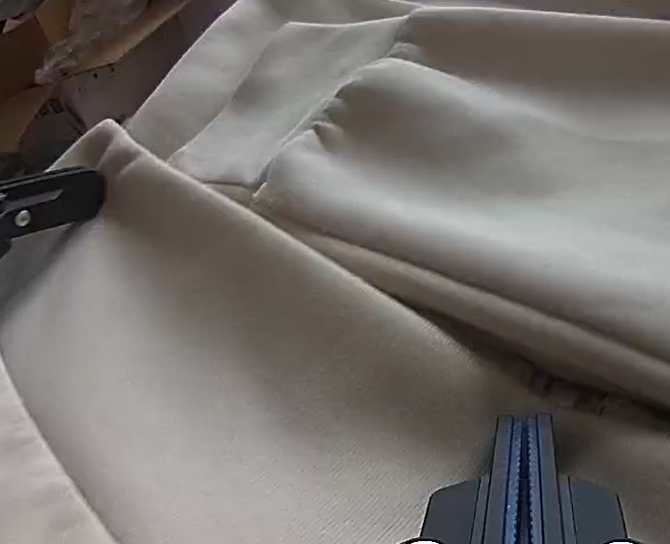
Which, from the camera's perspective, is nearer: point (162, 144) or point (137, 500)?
point (137, 500)

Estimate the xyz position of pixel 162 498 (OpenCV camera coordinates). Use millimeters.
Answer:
(-45, 53, 138)

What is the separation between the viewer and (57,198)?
217mm

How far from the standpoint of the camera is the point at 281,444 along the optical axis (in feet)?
0.45

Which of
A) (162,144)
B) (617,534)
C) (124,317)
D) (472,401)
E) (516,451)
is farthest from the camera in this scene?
(162,144)

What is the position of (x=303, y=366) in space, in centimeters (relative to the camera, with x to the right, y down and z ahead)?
(-0.8, 2.2, 14.6)

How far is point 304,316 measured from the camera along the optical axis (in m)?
0.15

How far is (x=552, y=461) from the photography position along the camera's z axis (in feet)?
0.31

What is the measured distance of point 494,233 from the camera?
0.455 ft

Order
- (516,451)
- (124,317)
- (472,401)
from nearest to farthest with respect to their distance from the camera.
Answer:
(516,451), (472,401), (124,317)

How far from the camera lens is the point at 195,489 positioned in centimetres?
13.7

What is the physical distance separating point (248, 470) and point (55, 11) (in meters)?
0.97

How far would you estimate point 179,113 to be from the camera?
0.26m

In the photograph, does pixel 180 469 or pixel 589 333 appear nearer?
pixel 589 333

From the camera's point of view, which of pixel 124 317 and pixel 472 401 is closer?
pixel 472 401

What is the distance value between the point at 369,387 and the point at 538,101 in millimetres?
101

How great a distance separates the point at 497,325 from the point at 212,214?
0.327 feet

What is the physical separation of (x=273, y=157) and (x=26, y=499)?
0.423 ft

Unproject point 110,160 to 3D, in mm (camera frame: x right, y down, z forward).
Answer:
(-93, -43, 232)

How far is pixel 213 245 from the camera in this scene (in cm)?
18.1

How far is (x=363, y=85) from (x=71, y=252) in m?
0.12

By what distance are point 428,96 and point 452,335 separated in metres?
0.08

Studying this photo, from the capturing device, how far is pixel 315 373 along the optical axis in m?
0.14
